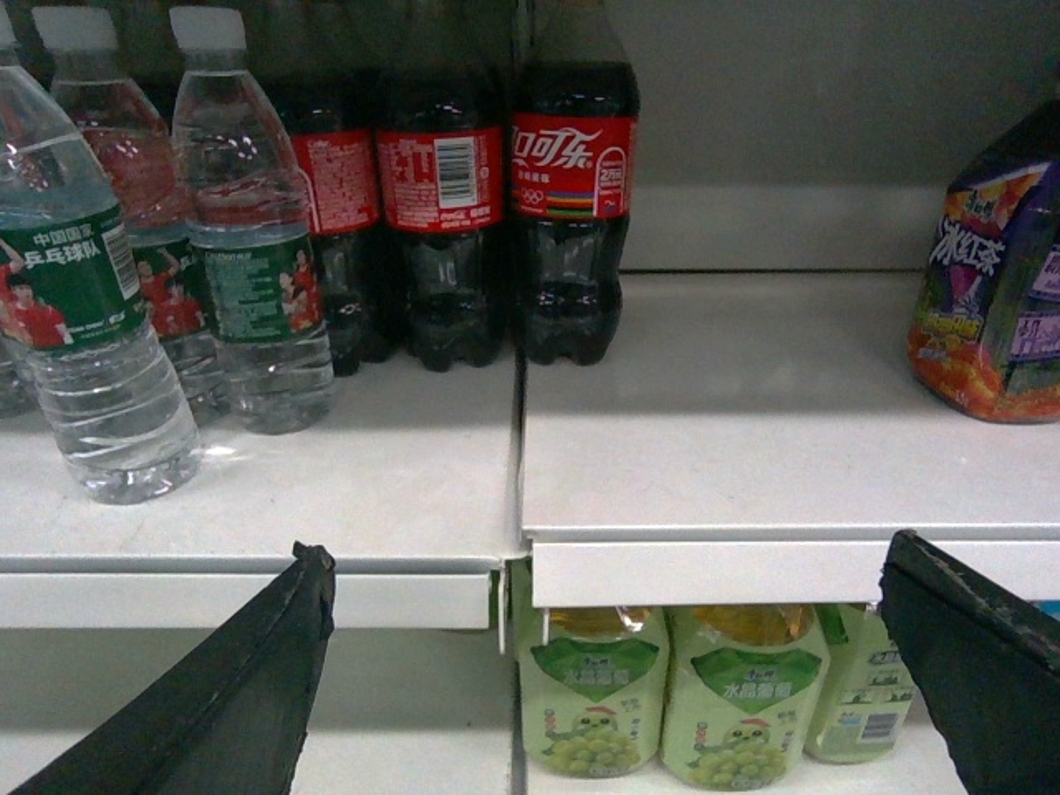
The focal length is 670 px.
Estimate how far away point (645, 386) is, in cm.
43.4
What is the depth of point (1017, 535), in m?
0.32
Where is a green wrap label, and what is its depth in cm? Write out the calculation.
Position in the image: (68, 274)
Opposite edges: (51, 225), (79, 346)
Span in pixels = √((79 − 51)² + (346 − 225)²) = 124 px
True span ≈ 5.2 cm
Depth = focal length × true span / span in pixels = 670 × 5.2 / 124 = 28.1 cm
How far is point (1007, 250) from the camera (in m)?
0.35
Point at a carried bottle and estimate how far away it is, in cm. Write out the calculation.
Position in the image: (249, 224)
Opposite edges: (189, 227), (305, 207)
Span in pixels = √((305 − 189)² + (227 − 207)²) = 118 px
True span ≈ 5.8 cm
Depth = focal length × true span / span in pixels = 670 × 5.8 / 118 = 32.9 cm
